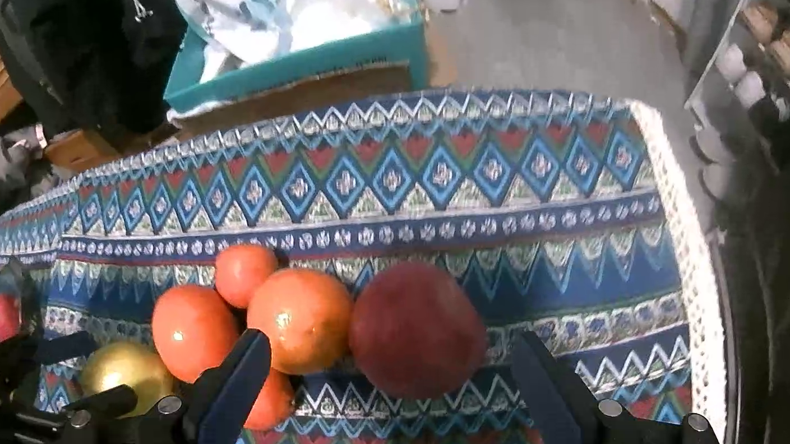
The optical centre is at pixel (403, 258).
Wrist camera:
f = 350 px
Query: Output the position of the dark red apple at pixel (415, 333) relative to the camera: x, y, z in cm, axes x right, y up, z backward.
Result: [1.1, -3.9, -15.0]
